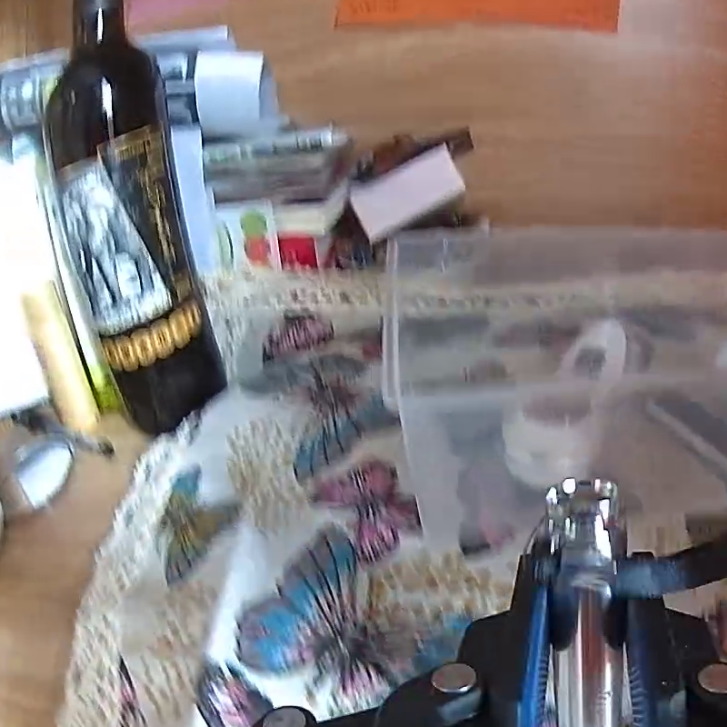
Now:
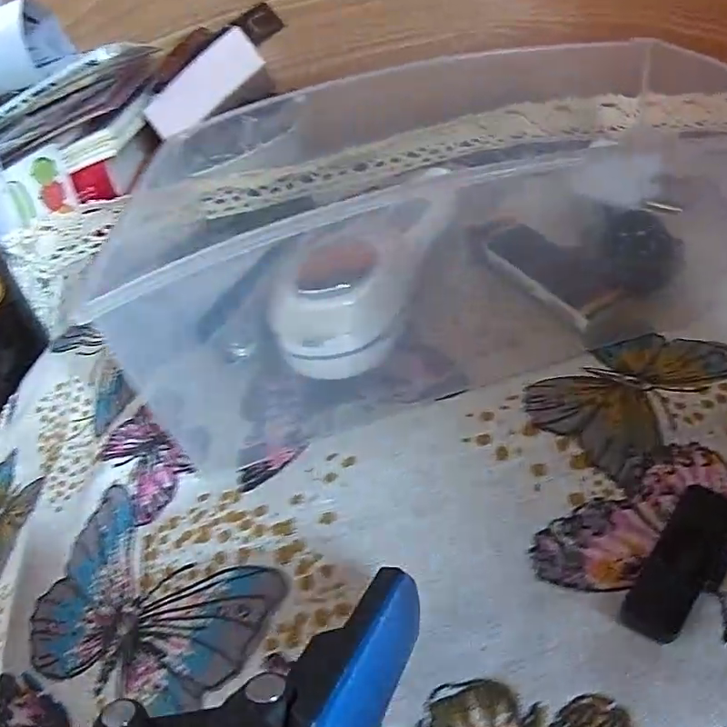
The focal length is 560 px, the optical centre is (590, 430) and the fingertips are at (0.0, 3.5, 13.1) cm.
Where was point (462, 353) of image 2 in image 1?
[636, 483]
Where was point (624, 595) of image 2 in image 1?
out of view
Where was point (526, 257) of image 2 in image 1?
[685, 416]
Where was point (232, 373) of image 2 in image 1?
[451, 463]
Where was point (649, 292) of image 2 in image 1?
out of view
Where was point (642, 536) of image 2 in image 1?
out of view
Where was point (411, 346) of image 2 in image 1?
[600, 472]
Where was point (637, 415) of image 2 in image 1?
out of view
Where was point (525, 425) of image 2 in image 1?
[686, 542]
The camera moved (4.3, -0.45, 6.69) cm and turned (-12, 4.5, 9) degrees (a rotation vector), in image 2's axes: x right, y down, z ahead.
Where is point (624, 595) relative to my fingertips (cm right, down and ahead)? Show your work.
Same point in image 1: out of view, so can't triangulate
Depth ≈ 13.1 cm
Right of the camera = (x − centre x) × depth ÷ focal length = (624 − 590) × 13.1 ÷ 560 = 0.8 cm
Down from the camera = (y − centre y) × depth ÷ focal length = (595 − 430) × 13.1 ÷ 560 = 3.9 cm
Offset = (right, down, depth) − fingertips = (0.8, 3.9, 13.1) − (0.0, 3.5, 13.1) = (0.8, 0.4, 0.0) cm
Is that point where the fingertips would close? yes
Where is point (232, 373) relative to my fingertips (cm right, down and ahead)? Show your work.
Same point in image 1: (451, 463)
Lens distortion: too large to triangulate
Depth ≈ 12.7 cm
Right of the camera ≈ -9.6 cm
Down from the camera ≈ -1.5 cm
Offset = (right, down, depth) − fingertips = (-9.6, -1.5, 12.7) − (0.0, 3.5, 13.1) = (-9.6, -5.0, -0.4) cm
Is that point where the fingertips would close? no
